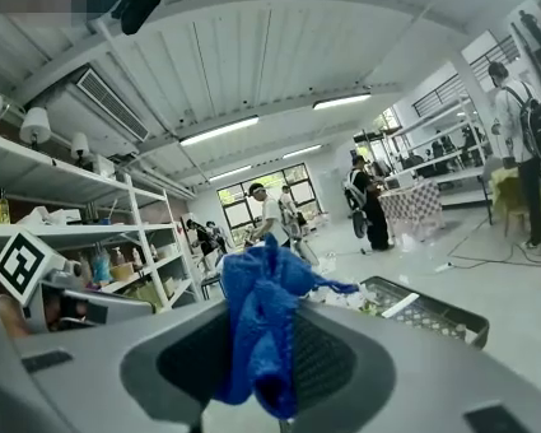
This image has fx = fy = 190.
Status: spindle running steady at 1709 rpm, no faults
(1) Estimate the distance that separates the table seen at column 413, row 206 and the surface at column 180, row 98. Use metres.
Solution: 3.47 m.
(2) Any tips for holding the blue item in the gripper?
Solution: Pinch it firmly, it's soft and floppy.
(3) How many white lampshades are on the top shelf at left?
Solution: Two.
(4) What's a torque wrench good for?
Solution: It tightens a bolt or nut to a set torque so it isn't too loose or too tight.
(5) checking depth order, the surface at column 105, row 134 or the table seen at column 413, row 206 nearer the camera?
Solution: The surface at column 105, row 134.
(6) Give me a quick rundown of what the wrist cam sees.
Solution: It's a bright indoor workspace with white shelving on the left and several people standing around, some wearing backpack-like gear. The gripper has something blue between its fingers, and a dark-rimmed tray sits just beyond it. There are windows at the back and a table with a checkered cloth to the right.
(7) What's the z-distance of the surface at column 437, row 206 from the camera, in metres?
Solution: 2.37 m.
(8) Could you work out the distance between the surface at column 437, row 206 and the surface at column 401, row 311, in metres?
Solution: 2.69 m.
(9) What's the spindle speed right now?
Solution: The spindle is running at 1709 rpm.
